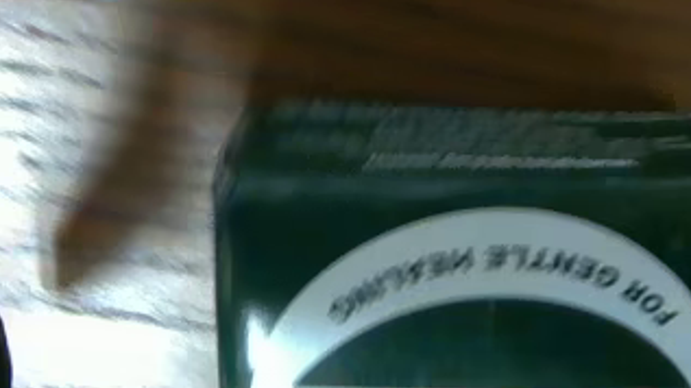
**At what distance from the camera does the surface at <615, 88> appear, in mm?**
~98 millimetres

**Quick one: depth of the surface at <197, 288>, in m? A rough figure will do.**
~0.11 metres

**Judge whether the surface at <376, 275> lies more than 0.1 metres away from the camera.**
no

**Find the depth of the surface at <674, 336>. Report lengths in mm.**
~81 millimetres

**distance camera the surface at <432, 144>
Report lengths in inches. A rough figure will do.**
~3 inches

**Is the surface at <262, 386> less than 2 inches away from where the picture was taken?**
no

